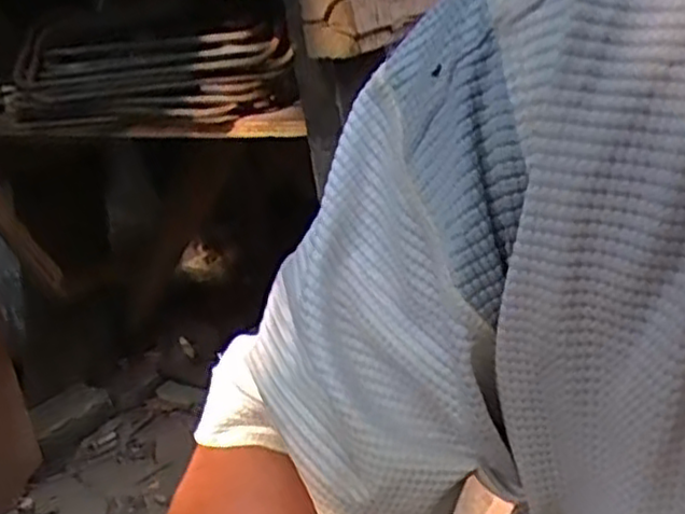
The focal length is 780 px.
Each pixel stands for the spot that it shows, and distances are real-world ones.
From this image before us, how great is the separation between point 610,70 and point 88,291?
0.847 meters

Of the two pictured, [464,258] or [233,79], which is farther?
[233,79]

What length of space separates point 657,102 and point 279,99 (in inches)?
20.69

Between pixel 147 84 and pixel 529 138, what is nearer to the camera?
pixel 529 138

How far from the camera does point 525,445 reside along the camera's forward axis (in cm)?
26.8

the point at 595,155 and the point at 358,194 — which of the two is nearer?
the point at 595,155

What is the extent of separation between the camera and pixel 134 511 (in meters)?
0.895

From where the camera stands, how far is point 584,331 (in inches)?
8.97

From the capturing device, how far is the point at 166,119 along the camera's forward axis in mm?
651

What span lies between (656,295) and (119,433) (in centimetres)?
91.6

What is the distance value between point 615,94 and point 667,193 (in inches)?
1.15

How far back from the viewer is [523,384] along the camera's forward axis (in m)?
0.251

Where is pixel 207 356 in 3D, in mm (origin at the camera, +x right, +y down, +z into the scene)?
(-195, 143, 1135)

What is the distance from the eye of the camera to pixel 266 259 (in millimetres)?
1288

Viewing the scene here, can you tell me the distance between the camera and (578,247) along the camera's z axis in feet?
0.712

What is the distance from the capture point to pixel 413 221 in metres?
0.264

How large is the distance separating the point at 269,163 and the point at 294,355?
0.823 meters

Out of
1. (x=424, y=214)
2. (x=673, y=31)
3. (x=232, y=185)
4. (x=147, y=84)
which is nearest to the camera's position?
(x=673, y=31)

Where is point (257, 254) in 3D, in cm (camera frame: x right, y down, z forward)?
(-13.4, -0.3, 124.7)

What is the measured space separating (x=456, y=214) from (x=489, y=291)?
26 mm

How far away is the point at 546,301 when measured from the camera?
226mm

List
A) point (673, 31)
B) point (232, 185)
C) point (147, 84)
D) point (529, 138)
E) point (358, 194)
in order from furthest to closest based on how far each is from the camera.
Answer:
point (232, 185), point (147, 84), point (358, 194), point (529, 138), point (673, 31)

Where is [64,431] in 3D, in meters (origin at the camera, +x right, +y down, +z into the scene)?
(-0.345, 0.216, 0.978)
